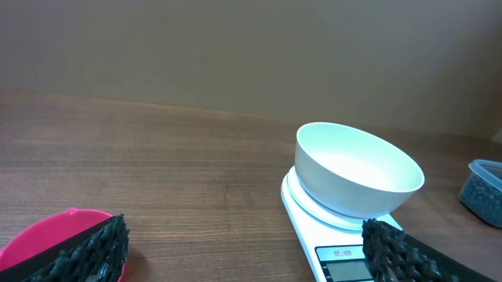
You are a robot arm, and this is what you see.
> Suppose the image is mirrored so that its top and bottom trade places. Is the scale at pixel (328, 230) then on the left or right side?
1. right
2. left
1
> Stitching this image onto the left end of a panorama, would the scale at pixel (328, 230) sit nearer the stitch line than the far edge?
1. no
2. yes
2
